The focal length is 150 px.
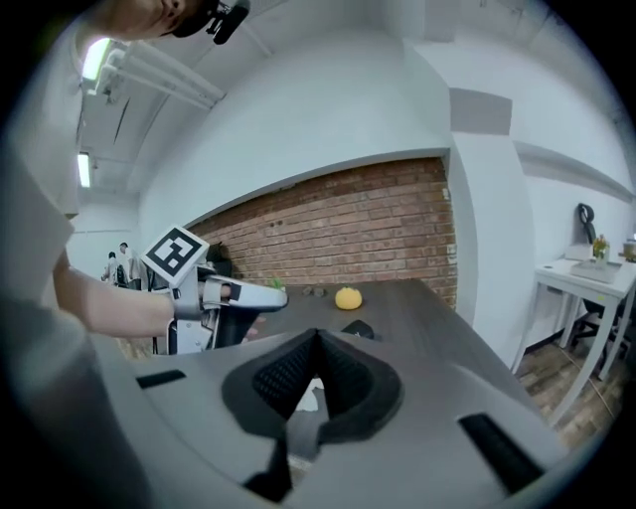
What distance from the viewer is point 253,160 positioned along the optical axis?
0.87 metres

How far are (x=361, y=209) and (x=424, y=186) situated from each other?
38.5 centimetres

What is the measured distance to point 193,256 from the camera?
0.14m

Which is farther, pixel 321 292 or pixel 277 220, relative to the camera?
pixel 277 220

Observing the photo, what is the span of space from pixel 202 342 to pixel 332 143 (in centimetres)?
92.7

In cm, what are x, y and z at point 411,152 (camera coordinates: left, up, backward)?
(-45.9, 51.9, -59.6)

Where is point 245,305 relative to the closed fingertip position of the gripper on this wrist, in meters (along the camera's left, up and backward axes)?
(0.079, -0.005, -0.052)

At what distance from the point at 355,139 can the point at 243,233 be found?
100.9cm

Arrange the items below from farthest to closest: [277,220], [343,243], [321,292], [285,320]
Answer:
[277,220] > [343,243] > [321,292] > [285,320]

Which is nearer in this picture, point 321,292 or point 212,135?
point 321,292

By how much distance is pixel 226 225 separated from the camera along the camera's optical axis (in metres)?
1.18

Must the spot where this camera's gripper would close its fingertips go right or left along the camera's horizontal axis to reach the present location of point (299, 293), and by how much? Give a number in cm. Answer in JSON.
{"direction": "left", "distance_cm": 10.6}

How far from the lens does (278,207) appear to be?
38.88 inches

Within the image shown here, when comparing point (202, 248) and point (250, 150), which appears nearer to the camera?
point (202, 248)

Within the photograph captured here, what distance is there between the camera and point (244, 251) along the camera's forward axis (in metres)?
1.13

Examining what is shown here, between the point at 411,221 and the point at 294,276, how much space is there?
2.597ft

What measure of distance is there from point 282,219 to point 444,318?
0.99 metres

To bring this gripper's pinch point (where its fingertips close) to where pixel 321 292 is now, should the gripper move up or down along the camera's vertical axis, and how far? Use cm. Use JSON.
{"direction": "down", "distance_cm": 13.1}

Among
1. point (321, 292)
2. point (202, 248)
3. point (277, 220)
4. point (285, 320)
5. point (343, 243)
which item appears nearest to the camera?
point (202, 248)

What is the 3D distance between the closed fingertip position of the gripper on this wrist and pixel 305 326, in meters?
0.38

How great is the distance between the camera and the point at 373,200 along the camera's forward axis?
78.7cm

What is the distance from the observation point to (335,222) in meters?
0.87

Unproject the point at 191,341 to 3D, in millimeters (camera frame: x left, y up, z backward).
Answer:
(147, -98, -125)

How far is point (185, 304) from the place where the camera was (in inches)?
4.72

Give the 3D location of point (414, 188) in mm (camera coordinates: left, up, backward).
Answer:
(-519, 370, -703)

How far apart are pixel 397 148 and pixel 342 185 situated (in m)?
0.36

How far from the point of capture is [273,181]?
0.83 metres
